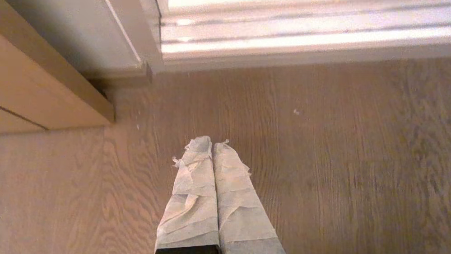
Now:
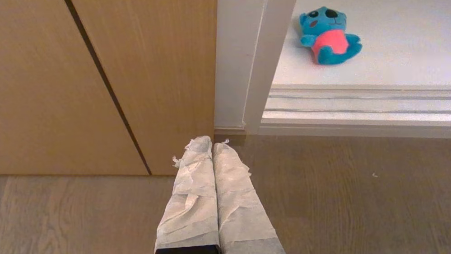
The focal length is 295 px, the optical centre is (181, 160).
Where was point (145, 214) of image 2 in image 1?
[46, 173]
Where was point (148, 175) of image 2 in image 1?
[45, 130]
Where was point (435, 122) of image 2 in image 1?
[368, 43]
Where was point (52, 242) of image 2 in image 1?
out of view
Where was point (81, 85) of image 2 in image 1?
out of view
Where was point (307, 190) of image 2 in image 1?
[219, 134]
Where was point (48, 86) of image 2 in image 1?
out of view
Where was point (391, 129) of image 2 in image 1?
[318, 54]
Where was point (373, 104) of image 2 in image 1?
[296, 24]
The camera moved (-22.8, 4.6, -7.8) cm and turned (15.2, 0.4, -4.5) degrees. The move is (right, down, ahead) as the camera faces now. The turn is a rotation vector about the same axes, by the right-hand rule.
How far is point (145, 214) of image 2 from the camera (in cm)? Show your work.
Match in image 1: (46, 173)
Lens distortion: small
Corrected for the turn = (46, 173) rotated by (-15.2, -0.4, 4.5) degrees = (34, 243)
Shift in x = 34 - 145 = -111 px
Pixels from centre = 34 - 181 = -147 px
Depth = (focal length * move right - pixels from centre * move ahead) / shift = (295 * (-22.8) - (-147) * (-7.8)) / (-111) = (-6726 - 1146.6) / (-111) = -7872.6 / (-111) = 70.9 cm
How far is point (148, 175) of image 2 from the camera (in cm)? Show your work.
Match in image 1: (45, 130)
Lens distortion: small
Corrected for the turn = (45, 130) rotated by (-15.2, -0.4, 4.5) degrees = (42, 198)
Shift in x = 42 - 148 = -106 px
Pixels from centre = 42 - 181 = -139 px
Depth = (focal length * move right - pixels from centre * move ahead) / shift = (295 * (-22.8) - (-139) * (-7.8)) / (-106) = (-6726 - 1084.2) / (-106) = -7810.2 / (-106) = 73.7 cm
